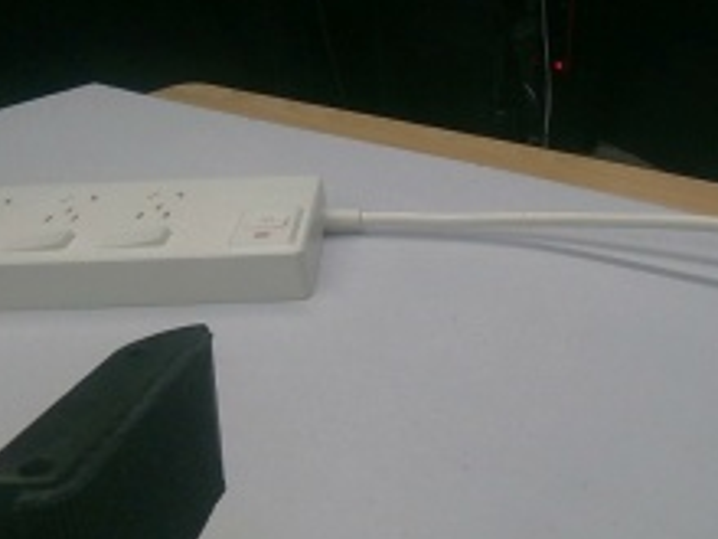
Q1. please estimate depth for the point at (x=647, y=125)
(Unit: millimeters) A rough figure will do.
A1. about 1969 mm

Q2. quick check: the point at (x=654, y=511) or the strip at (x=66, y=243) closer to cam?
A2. the point at (x=654, y=511)

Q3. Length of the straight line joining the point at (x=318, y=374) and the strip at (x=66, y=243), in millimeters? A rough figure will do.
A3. about 139 mm

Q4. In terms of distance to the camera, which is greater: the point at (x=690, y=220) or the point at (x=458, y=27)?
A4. the point at (x=458, y=27)

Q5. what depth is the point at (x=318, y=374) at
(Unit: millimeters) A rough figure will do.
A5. about 273 mm

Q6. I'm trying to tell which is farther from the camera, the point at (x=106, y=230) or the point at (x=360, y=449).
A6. the point at (x=106, y=230)

